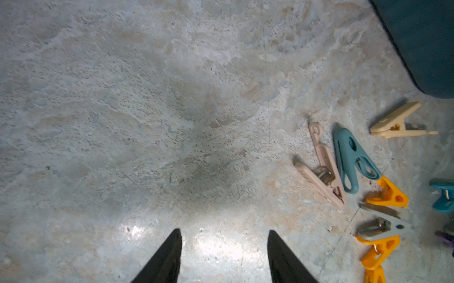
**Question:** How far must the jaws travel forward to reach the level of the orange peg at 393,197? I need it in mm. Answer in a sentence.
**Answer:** It's 57 millimetres.

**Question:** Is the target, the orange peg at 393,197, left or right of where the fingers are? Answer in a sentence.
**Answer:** Pretty sure it's right.

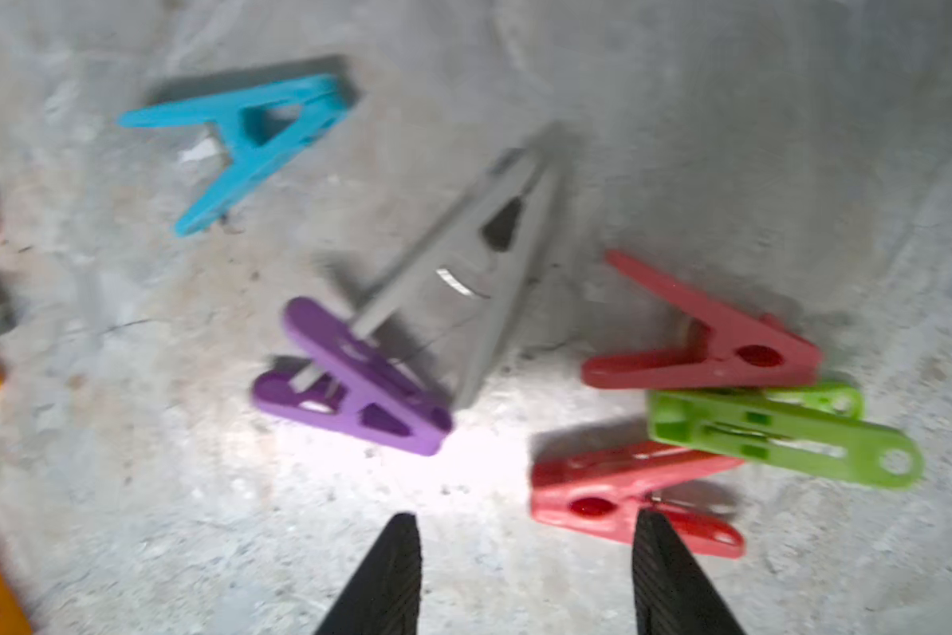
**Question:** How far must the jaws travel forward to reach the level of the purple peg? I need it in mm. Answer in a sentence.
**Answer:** It's 35 millimetres.

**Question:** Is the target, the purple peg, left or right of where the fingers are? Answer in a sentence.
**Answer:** Pretty sure it's left.

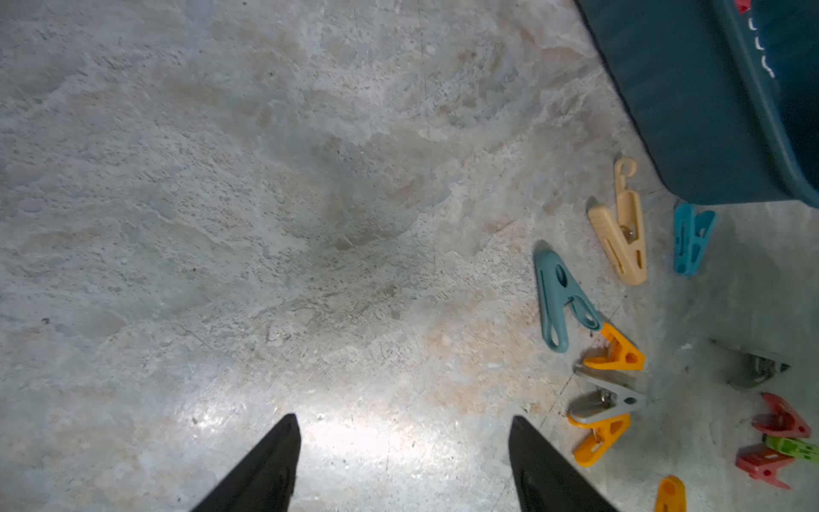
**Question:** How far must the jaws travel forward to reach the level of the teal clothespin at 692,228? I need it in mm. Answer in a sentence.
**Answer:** It's 129 millimetres.

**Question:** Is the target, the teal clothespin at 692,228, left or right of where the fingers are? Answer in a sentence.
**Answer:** Pretty sure it's right.

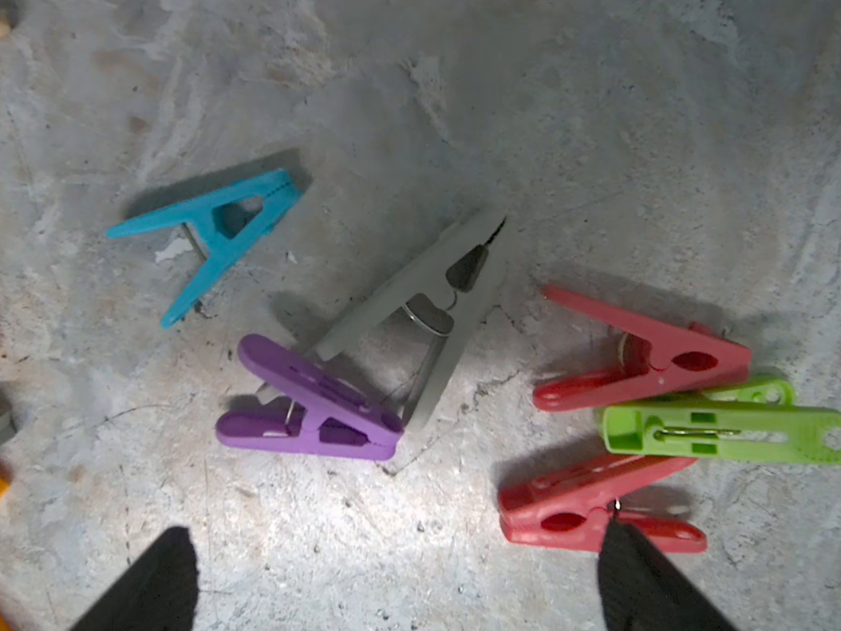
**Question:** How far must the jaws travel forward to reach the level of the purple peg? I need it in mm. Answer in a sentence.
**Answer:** It's 43 millimetres.

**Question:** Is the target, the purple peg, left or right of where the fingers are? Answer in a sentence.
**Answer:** Pretty sure it's left.

